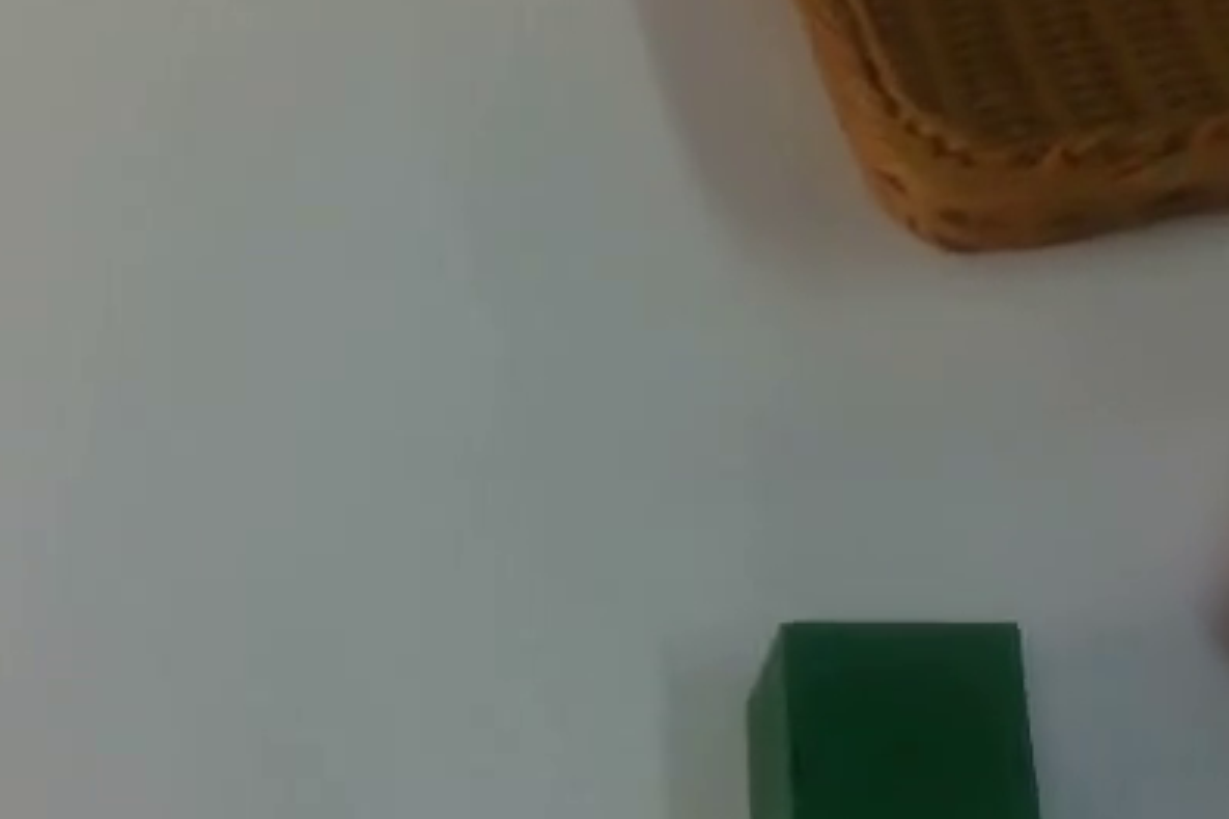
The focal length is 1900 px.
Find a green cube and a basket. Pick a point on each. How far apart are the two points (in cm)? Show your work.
Green cube: pixel (888, 730), depth ≈ 37.8 cm
Basket: pixel (1062, 60), depth ≈ 49.9 cm
Offset across the image ≈ 18.1 cm
Depth offset = 49.9 − 37.8 = 12.1 cm
Straight-line distance = √(offset across the image² + depth offset²) = √(18.1² + 12.1²) = 21.8 cm
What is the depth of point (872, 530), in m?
0.45
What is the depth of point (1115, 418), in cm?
46.8
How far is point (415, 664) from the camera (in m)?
0.43
